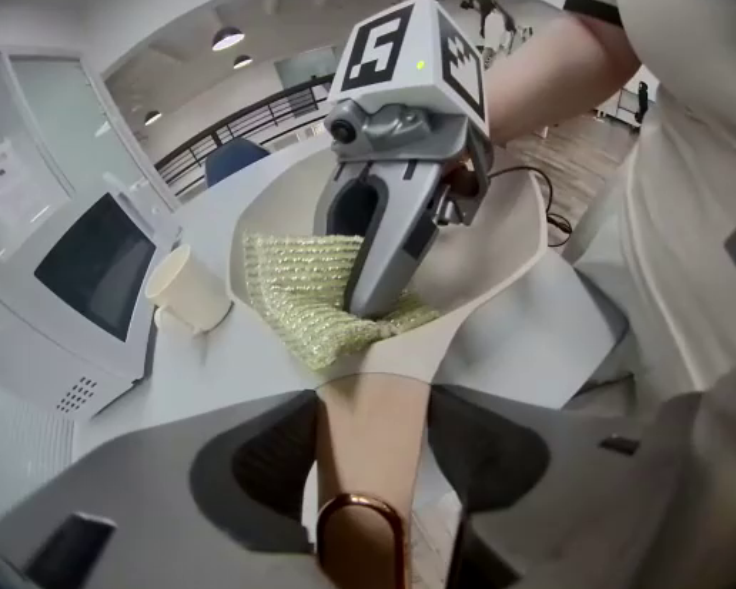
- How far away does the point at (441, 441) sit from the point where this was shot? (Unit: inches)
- approx. 3.1 in
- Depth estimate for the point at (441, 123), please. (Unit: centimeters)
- approx. 9.0 cm
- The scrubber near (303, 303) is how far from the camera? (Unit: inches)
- approx. 4.1 in
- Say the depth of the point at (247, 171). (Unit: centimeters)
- approx. 64.6 cm
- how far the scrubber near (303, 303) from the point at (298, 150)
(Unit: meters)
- approx. 0.742 m
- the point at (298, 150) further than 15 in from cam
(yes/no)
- yes
